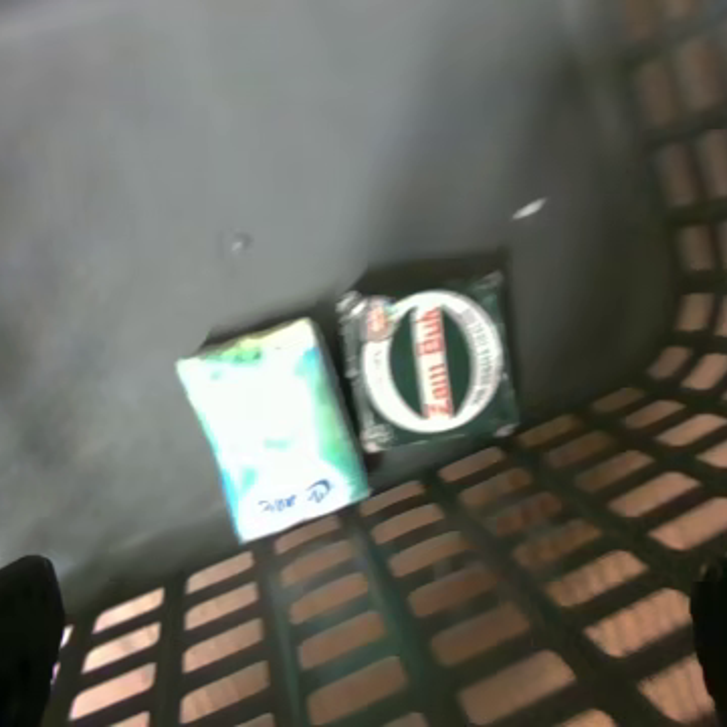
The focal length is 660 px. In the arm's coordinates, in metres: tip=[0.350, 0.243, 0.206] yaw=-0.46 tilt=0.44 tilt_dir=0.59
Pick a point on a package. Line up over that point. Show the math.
Package: pixel (261, 390)
Going straight down, the gripper lands at: (273, 423)
Offset right in the image ≈ -0.004 m
Offset up in the image ≈ 0.011 m
Image right, in the arm's axes = (cos(yaw), sin(yaw)) = (cos(-0.46), sin(-0.46)) = (0.896, -0.444)
Image up, in the arm's axes = (-sin(yaw), cos(yaw)) = (0.444, 0.896)
Move = offset right × image right + offset up × image up = -0.004 × (0.896, -0.444) + 0.011 × (0.444, 0.896) = (0.001, 0.012) m
Target = tip + move = (0.350, 0.243) + (0.001, 0.012) = (0.351, 0.255) m
Length of the move = √(0.001² + 0.012²) = 0.012 m
Lined up already (within 0.02 m)? 0.012 < 0.02, so yes
